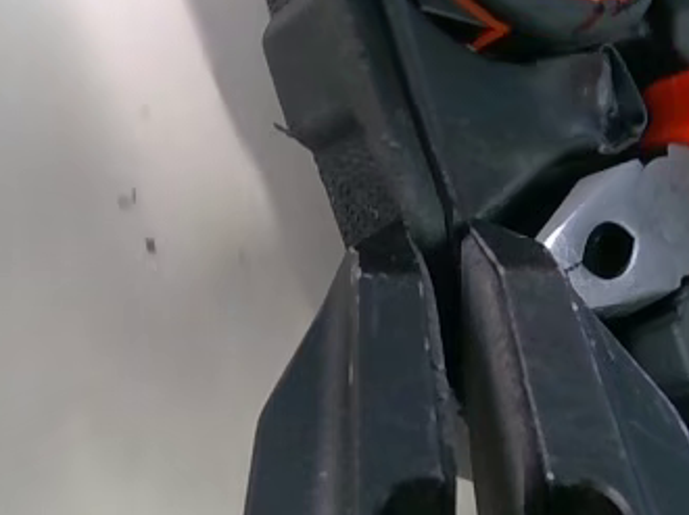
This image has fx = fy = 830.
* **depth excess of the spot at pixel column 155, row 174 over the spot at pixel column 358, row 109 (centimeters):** 2.1
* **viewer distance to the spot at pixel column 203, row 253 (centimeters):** 12.0
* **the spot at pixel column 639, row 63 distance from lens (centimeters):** 12.7
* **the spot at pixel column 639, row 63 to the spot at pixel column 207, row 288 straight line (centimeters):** 7.5
